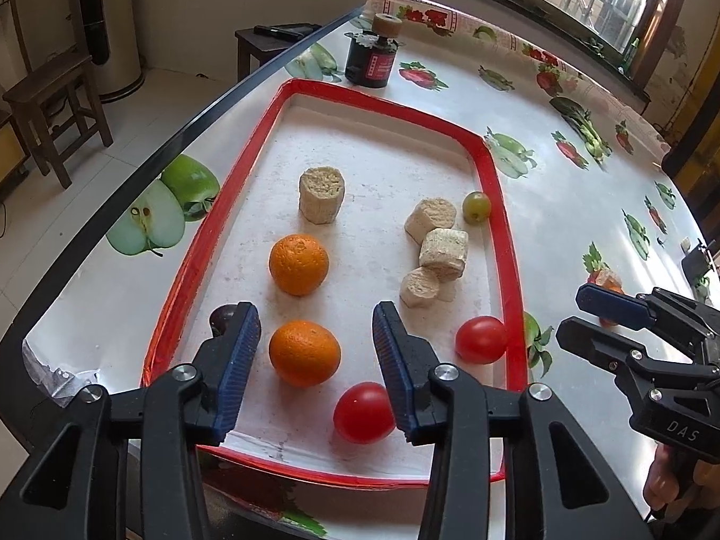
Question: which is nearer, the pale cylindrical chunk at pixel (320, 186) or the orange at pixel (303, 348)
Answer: orange

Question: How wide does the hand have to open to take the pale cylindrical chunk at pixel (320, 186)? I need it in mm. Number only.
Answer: 28

